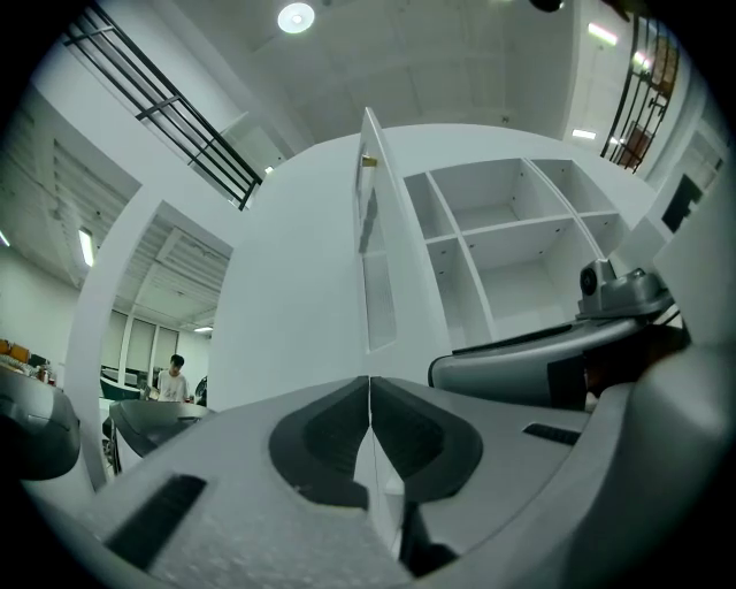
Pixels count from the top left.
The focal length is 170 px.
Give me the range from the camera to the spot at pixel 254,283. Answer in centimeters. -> 102.9
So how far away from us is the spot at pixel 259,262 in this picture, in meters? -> 1.097
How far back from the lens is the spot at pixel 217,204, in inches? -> 48.4
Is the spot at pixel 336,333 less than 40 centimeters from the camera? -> No.
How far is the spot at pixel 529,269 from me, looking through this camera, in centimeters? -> 51.6
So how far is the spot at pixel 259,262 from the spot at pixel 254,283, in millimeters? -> 165
